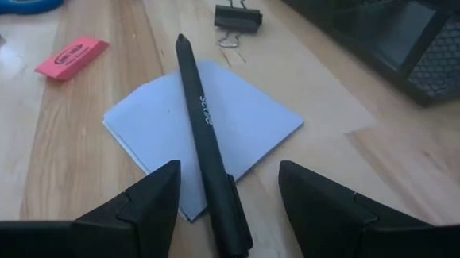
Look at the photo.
Which side edge of the image, left or right, would the pink eraser reach first if pushed sideways along the shortest route out?
left
Scanning the camera image from right to left, does the pink eraser show up later than the gripper?
yes
